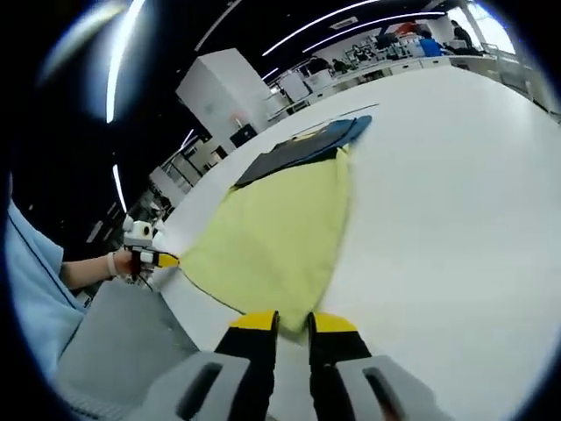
Q: Quick check: how far is the point at (239,298) from the point at (212,131), in inches? Format: JSON
A: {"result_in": 138.4}
Q: Of the point at (197,334) and the point at (365,147), which sits deeper in the scene? Format: JSON
A: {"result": "point at (365,147)"}
Q: Find the depth of the point at (212,131). Give it in inches. Format: JSON
A: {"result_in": 113.1}
Q: Is the camera closer to the point at (379,316) than to the point at (301,200)? Format: JSON
A: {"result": true}
Q: need distance the point at (365,147) to the point at (197,334)
Give it in inches. Format: JSON
A: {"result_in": 12.8}
Q: What's nearer the camera in this picture, the point at (309,113) or the point at (239,298)? Format: JSON
A: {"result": "point at (239,298)"}
Q: need distance the point at (379,316) to the point at (309,113)
Give it in inches. Format: JSON
A: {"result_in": 32.8}
